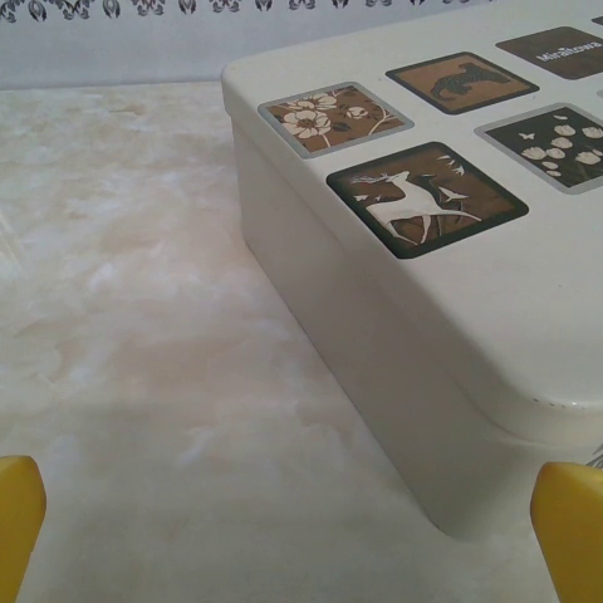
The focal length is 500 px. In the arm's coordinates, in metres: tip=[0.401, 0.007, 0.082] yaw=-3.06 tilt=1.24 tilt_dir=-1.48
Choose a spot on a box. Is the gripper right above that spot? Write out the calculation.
Box: pixel (454, 289)
Going straight down, the gripper lands at: (287, 592)
Error right in the picture ≈ 0.036 m
Error up in the picture ≈ 0.036 m
Picture right, in the arm's axes = (cos(yaw), sin(yaw)) = (cos(-3.06), sin(-3.06)) = (-0.997, -0.082)
Picture up, in the arm's axes = (-sin(yaw), cos(yaw)) = (0.082, -0.997)
Move = error right * picture right + error up * picture up = 0.036 * (-0.997, -0.082) + 0.036 * (0.082, -0.997) = (-0.033, -0.039) m
Goal = tip + move = (0.401, 0.007) + (-0.033, -0.039) = (0.368, -0.032) m
Distance to move = sqrt((-0.033)^2 + (-0.039)^2) = 0.051 m
Lined up (within 0.02 m)? 0.051 >= 0.02, so no
